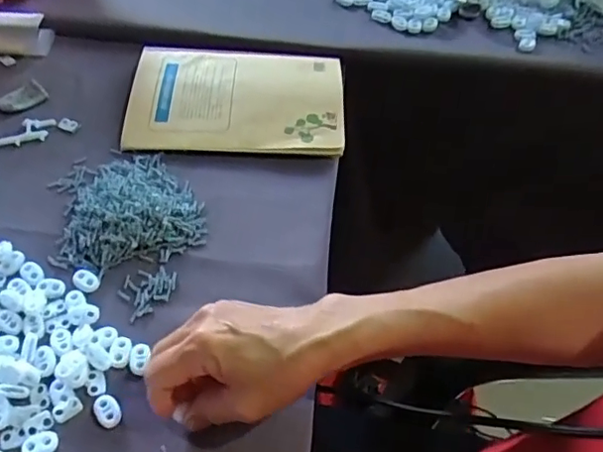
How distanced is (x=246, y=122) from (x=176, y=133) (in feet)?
0.224

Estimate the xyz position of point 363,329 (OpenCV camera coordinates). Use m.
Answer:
(0.037, 0.062, 0.340)

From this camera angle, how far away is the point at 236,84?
563mm

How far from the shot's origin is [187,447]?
364 mm

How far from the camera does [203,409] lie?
1.147 ft

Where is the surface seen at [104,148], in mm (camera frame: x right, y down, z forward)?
(-187, -74, 525)

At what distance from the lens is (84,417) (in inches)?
14.61

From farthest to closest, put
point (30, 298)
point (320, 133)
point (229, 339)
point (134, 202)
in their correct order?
point (320, 133)
point (134, 202)
point (30, 298)
point (229, 339)

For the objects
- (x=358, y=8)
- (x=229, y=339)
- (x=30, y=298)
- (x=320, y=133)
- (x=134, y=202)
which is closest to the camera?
(x=229, y=339)

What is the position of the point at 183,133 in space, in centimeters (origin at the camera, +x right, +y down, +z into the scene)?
(-11.1, -8.7, 52.6)

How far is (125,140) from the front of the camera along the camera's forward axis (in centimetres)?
52.7

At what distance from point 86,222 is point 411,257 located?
52.3cm

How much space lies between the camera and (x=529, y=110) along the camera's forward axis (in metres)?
0.649

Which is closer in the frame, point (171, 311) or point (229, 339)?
point (229, 339)

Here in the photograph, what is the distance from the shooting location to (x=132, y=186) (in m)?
0.475

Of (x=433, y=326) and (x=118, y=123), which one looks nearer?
(x=433, y=326)

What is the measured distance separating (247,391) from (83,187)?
26.8 centimetres

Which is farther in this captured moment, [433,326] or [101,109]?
[101,109]

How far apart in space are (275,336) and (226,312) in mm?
34

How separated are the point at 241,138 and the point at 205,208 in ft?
0.273

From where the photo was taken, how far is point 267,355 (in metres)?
0.328

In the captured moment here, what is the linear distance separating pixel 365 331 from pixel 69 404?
0.673 feet

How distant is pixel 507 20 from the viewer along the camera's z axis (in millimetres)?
651
